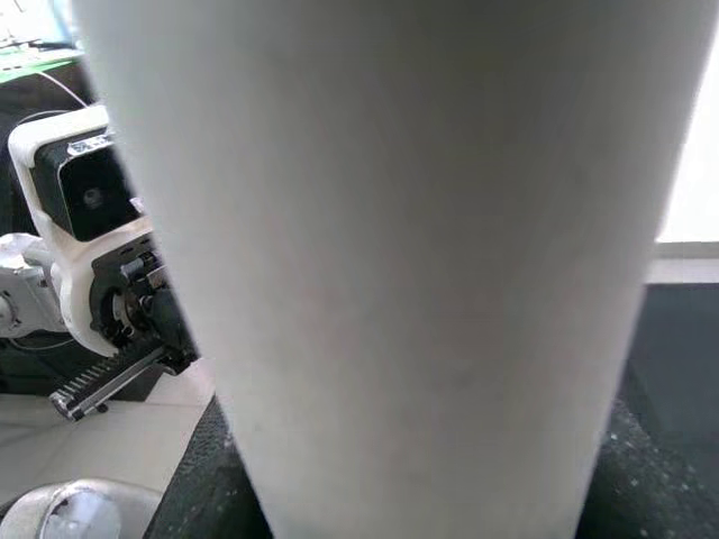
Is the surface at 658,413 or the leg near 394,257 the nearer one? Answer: the leg near 394,257
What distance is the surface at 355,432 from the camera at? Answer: 5.6 centimetres
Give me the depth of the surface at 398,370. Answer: 5.1 centimetres
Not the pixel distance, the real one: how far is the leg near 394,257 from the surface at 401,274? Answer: 0.2 centimetres
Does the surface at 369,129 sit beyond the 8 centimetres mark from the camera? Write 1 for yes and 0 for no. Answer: 0
